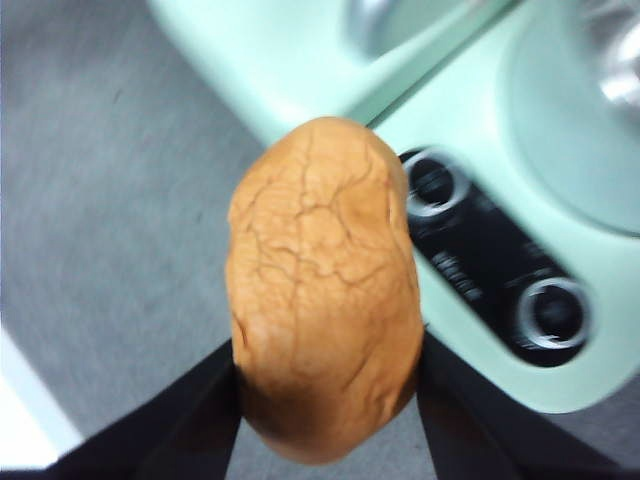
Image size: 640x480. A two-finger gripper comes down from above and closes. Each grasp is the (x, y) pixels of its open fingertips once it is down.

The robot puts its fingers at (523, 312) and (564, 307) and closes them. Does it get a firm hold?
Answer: No

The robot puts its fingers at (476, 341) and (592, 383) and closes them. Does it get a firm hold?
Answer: No

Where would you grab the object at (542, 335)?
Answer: [[536, 260], [553, 370]]

